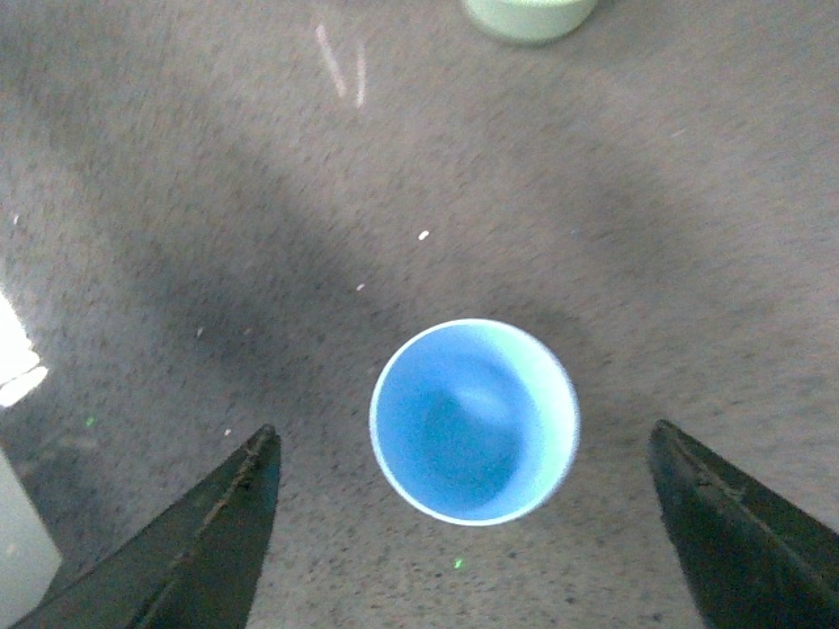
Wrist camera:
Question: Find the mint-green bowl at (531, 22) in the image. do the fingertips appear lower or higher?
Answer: Lower

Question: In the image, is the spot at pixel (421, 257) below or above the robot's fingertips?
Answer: Above

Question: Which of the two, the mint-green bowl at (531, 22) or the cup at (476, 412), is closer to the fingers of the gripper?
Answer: The cup

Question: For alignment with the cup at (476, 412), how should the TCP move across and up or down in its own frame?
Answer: Right by 22 mm / down by 112 mm

